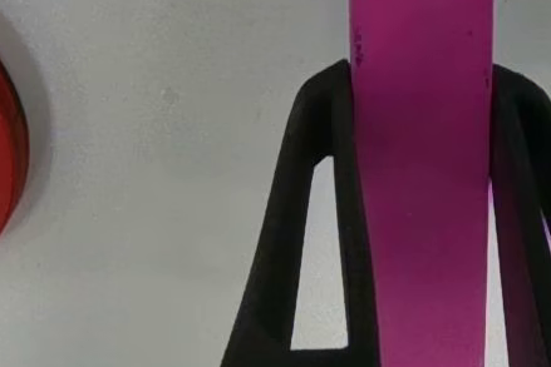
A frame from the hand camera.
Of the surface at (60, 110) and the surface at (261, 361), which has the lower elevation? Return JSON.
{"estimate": "surface at (60, 110)"}

